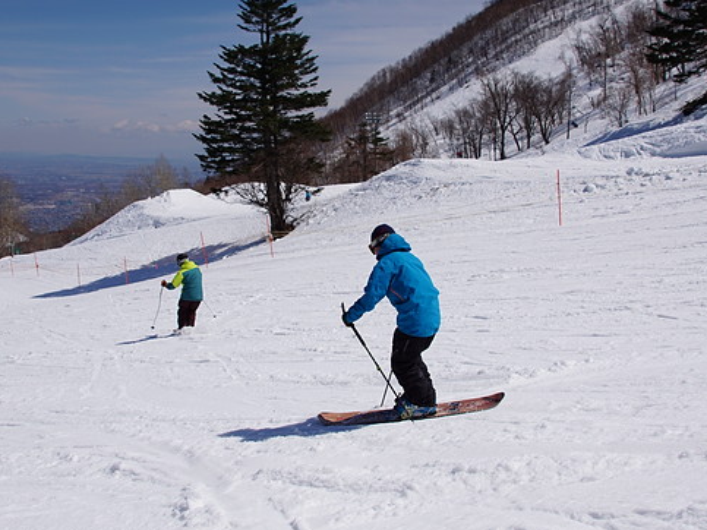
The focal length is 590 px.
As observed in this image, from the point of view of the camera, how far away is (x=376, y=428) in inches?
233

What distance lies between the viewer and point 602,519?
12.1 ft

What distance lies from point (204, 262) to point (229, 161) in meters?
4.89

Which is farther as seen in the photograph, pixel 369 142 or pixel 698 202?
pixel 369 142

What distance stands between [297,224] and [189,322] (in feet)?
60.3

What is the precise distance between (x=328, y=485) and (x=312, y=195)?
3480 centimetres

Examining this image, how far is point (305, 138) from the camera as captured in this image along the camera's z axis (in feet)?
92.3

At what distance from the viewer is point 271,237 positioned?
28.0 metres

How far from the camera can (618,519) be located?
367 centimetres

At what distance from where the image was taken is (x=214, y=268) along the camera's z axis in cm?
2328

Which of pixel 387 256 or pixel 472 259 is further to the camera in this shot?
pixel 472 259

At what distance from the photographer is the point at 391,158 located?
198ft

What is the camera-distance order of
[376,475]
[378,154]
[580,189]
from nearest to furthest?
[376,475] → [580,189] → [378,154]

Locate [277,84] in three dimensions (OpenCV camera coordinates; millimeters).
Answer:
(-3641, -8631, 27771)

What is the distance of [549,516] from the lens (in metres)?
3.82

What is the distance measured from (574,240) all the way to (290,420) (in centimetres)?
1095

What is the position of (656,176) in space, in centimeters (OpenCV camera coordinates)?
(1085, -319, 2121)

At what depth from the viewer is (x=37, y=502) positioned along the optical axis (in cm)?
510

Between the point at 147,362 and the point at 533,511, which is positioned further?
the point at 147,362

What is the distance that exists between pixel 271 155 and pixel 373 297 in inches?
928

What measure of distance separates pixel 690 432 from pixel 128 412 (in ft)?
21.2

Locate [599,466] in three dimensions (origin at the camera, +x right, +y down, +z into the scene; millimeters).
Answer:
(1802, 1473, 4389)

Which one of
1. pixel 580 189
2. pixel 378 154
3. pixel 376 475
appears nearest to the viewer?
pixel 376 475
